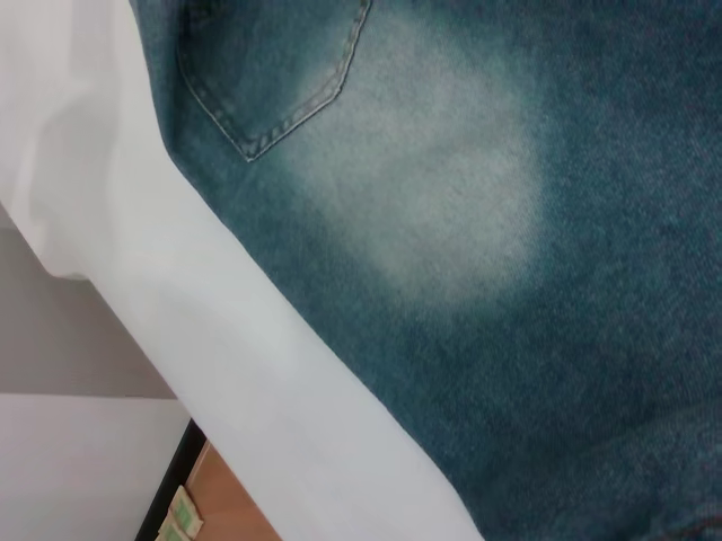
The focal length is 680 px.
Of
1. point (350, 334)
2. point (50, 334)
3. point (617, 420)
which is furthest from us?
point (50, 334)

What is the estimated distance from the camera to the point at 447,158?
25.9 cm

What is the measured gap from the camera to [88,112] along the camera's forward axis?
47.3cm

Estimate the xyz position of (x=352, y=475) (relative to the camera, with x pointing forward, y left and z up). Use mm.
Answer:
(265, 6, -78)

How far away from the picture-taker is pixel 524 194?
235mm

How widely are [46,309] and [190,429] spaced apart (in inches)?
14.90

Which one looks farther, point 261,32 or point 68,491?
point 68,491

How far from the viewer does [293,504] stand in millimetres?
283

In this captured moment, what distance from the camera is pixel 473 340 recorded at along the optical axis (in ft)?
0.783

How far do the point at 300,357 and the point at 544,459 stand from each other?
0.389 feet

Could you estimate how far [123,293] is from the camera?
0.402 metres

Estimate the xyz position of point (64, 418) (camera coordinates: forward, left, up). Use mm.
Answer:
(1214, 535, -258)

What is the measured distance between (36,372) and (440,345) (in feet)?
3.600

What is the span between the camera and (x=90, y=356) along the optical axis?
1257 millimetres

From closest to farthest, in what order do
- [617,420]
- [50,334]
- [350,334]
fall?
[617,420] → [350,334] → [50,334]

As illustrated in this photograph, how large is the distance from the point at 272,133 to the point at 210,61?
0.243ft

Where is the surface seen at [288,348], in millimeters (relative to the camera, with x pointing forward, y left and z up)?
(301, 35, -34)

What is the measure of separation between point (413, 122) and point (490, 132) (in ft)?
0.123

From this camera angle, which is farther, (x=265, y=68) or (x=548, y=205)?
(x=265, y=68)

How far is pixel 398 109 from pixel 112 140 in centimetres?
24.1

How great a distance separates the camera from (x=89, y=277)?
1.422 feet

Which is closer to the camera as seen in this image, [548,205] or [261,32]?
[548,205]

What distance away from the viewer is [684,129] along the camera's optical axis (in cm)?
20.2
